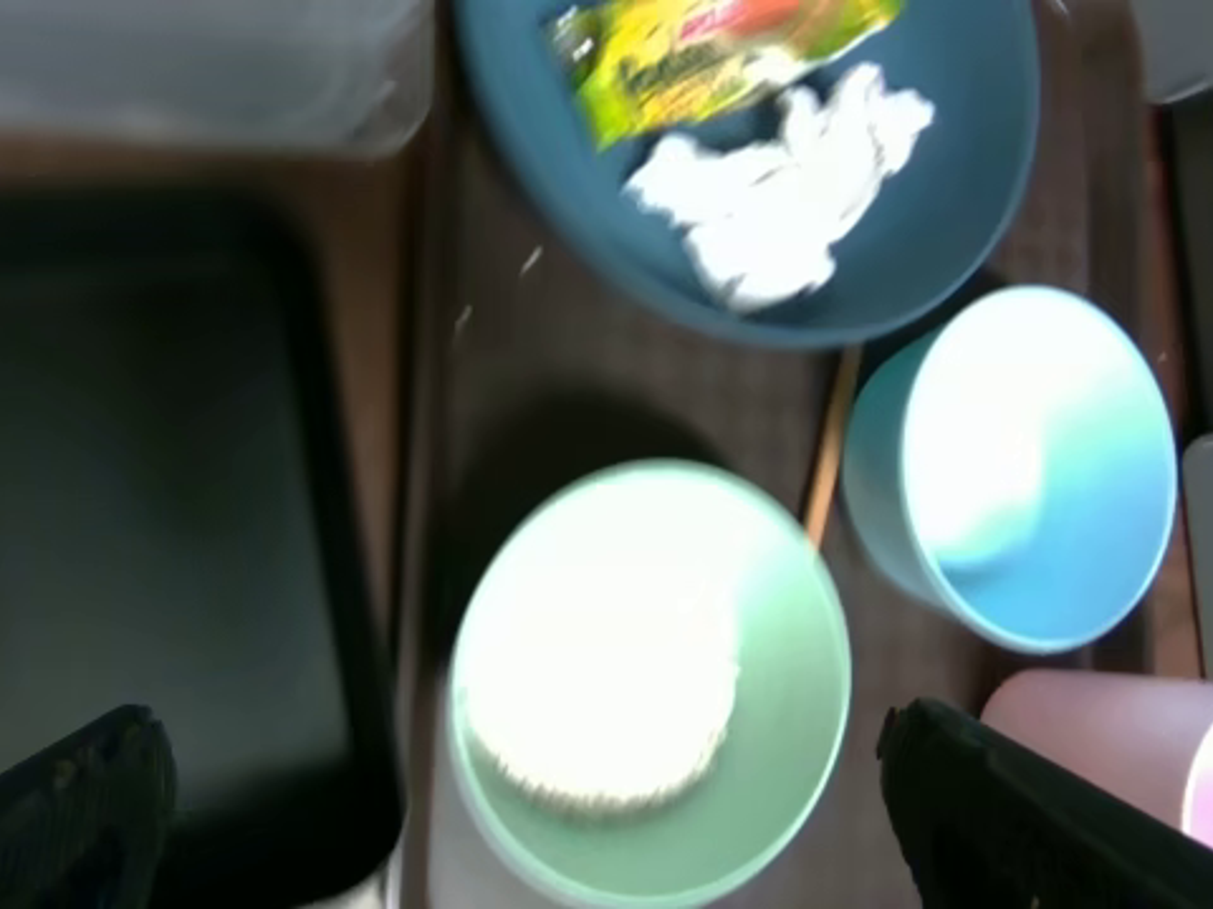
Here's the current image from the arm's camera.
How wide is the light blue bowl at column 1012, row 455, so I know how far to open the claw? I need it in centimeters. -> around 11.7 cm
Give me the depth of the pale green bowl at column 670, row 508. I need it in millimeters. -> around 251 mm
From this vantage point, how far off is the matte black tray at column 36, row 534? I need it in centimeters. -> around 22.1 cm
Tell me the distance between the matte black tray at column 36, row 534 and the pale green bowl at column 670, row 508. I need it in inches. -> around 7.1 in
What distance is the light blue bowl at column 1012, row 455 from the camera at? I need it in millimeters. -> around 317 mm
